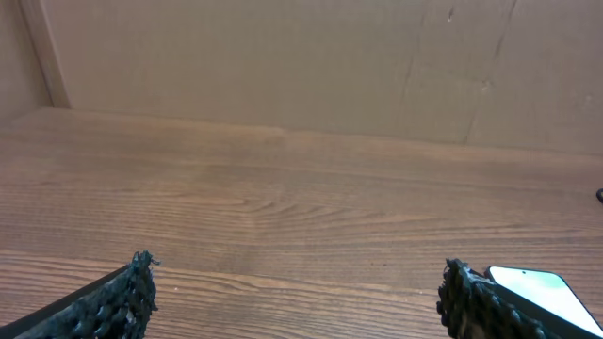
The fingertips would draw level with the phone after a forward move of 0.15 m.
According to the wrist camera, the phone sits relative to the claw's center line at 0.17 m down.
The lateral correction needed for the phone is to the right.
